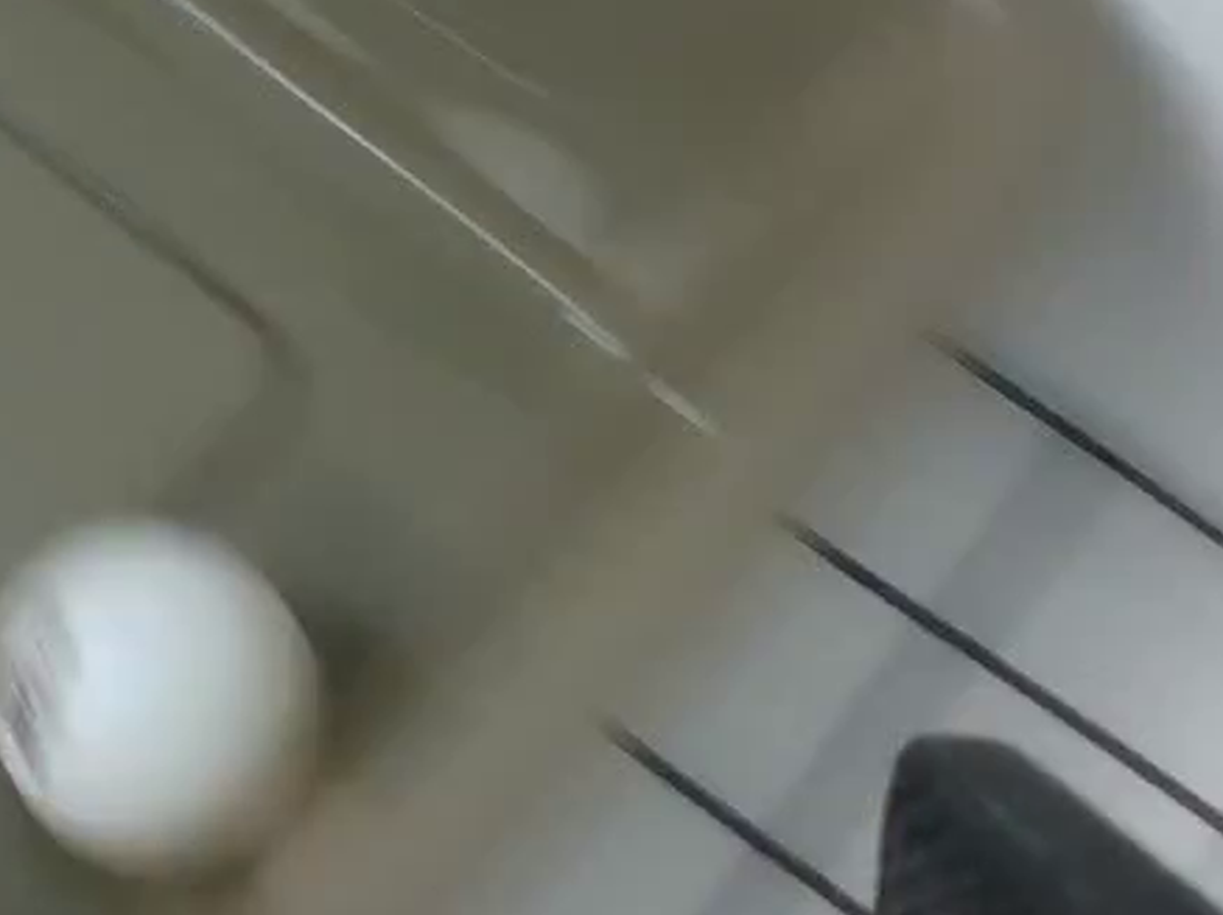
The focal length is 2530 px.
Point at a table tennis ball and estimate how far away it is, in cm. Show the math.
Pixel: (146, 658)
Edge pixels: (36, 812), (265, 583)
Size in pixels = √((265 − 36)² + (812 − 583)²) = 324 px
Physical size ≈ 3.7 cm
Distance from the camera = focal length × physical size / size in pixels = 2530 × 3.7 / 324 = 28.9 cm
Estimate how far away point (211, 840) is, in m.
0.286
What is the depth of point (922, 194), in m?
0.280
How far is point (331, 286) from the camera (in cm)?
34.6
